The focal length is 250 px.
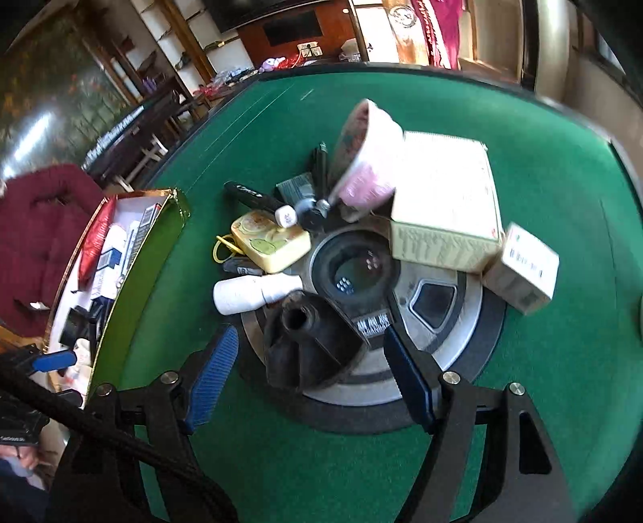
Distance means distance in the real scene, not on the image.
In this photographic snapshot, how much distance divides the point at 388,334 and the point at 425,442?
8.8 cm

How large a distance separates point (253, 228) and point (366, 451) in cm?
17.9

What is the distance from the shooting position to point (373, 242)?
7.22 inches

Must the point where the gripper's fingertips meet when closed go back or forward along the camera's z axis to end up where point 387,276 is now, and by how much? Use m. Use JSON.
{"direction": "forward", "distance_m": 0.039}

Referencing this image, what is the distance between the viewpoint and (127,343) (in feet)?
0.659

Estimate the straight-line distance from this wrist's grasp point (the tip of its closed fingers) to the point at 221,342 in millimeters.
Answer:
52

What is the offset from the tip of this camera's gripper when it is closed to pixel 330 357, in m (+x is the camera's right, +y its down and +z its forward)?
(0.011, 0.019, 0.012)

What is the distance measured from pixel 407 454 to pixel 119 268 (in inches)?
13.28

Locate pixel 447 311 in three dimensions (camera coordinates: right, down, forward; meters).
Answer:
(0.092, 0.032, 0.144)

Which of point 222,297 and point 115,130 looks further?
point 115,130

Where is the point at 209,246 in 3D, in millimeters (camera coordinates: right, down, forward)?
(-103, -18, 241)

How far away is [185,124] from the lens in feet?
6.167

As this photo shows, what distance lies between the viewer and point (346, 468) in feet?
0.380

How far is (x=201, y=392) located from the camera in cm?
6.9

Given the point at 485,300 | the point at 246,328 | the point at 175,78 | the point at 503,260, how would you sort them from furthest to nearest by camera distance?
the point at 175,78 → the point at 246,328 → the point at 485,300 → the point at 503,260

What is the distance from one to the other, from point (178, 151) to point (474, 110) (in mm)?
508

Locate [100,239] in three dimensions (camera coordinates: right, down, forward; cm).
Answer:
(-29.5, -3.5, 25.8)

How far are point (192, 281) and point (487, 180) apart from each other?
0.868 feet

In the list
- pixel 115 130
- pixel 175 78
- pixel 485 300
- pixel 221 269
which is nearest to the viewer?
pixel 485 300

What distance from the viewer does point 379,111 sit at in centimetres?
14.7

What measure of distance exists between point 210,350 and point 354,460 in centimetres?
11.6

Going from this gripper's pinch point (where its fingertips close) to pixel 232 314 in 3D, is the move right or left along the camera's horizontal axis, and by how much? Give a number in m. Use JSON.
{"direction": "left", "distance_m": 0.059}

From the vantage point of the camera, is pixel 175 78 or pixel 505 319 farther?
pixel 175 78

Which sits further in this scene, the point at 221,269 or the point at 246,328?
the point at 221,269

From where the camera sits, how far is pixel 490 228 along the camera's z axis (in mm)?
116

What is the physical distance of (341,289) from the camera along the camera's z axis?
0.574ft

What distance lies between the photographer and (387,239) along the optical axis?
18.1 centimetres
